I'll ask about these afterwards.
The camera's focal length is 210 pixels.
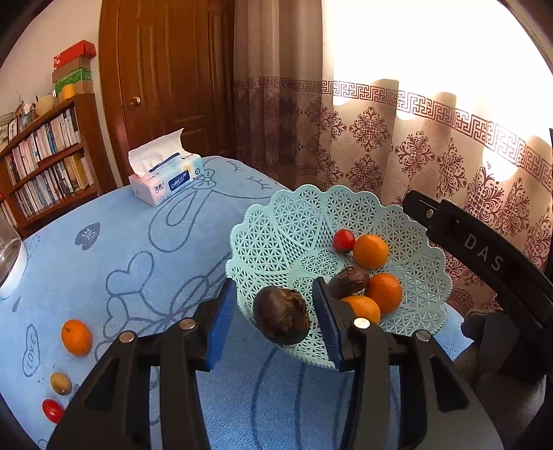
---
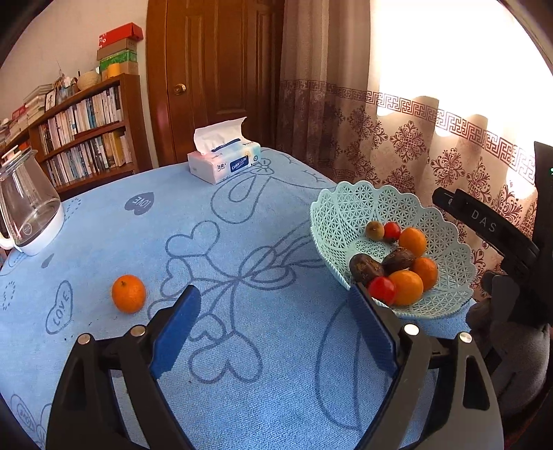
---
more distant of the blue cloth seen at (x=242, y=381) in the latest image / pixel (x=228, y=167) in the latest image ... pixel (x=228, y=167) in the latest image
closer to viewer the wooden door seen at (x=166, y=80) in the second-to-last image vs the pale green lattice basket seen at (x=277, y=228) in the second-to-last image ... the pale green lattice basket
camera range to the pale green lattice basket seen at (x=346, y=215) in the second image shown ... 277 millimetres
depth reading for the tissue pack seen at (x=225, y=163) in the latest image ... 373 millimetres
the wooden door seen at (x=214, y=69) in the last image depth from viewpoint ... 958 millimetres
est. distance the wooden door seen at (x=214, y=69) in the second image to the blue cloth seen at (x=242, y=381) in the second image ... 1372 millimetres
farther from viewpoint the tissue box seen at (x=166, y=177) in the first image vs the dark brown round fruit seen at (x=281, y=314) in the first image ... the tissue box
